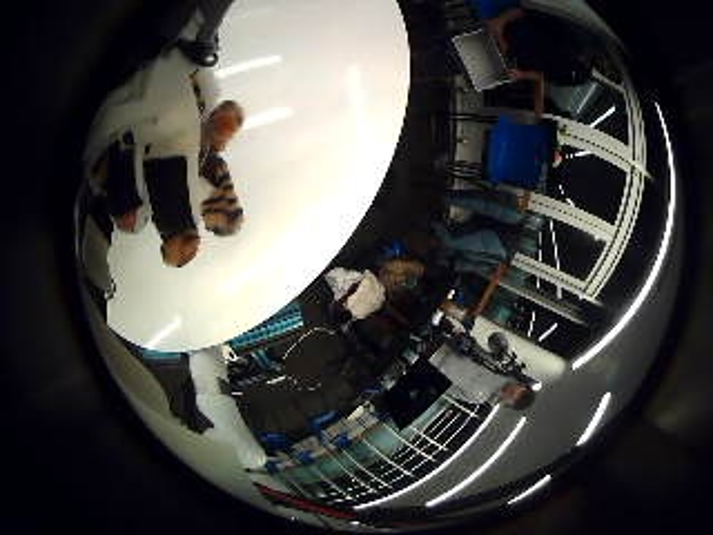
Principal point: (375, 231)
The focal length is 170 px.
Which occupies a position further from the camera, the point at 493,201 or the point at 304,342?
the point at 304,342

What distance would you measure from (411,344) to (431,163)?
1.778 meters

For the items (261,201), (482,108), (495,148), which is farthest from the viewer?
(482,108)

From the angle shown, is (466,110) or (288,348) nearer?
(288,348)

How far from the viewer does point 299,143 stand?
232 millimetres

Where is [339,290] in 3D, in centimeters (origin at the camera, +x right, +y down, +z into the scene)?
(-27.9, 45.5, 114.8)

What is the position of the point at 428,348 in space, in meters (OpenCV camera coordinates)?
(0.382, 0.913, 1.057)

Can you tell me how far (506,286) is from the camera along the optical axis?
2.490m

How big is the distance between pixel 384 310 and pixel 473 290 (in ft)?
6.397

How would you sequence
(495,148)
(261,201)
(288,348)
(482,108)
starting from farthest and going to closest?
(482,108)
(288,348)
(495,148)
(261,201)

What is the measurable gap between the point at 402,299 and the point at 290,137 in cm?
179.8

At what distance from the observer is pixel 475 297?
2.569 m

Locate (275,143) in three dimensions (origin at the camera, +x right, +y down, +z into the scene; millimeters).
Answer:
(-154, -125, 207)

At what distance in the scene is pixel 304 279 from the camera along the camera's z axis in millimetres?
323

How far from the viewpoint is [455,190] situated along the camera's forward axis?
1267 millimetres

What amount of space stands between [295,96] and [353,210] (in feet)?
0.779

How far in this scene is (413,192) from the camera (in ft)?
5.781

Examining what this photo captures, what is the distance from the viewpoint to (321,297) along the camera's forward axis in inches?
54.06

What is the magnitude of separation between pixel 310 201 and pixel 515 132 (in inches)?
52.64

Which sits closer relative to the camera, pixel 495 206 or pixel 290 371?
pixel 495 206

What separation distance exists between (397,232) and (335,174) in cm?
153.9

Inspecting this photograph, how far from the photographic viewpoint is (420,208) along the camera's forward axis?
1.938 metres

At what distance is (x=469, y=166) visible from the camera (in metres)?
2.015
